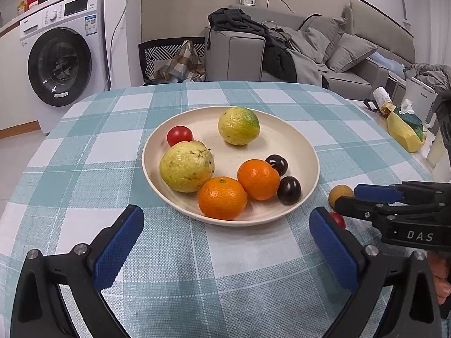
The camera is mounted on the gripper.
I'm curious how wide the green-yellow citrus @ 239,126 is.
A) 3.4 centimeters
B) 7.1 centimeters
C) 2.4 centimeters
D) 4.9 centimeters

D

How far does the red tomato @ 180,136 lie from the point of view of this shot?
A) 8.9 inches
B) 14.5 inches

A

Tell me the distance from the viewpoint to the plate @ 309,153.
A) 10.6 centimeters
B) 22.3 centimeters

B

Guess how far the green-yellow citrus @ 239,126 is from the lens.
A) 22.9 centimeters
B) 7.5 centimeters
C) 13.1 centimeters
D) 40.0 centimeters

A

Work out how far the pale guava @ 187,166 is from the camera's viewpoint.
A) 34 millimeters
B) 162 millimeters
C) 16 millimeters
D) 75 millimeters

B

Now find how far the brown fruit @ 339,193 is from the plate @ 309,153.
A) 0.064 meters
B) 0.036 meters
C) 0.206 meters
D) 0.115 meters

A

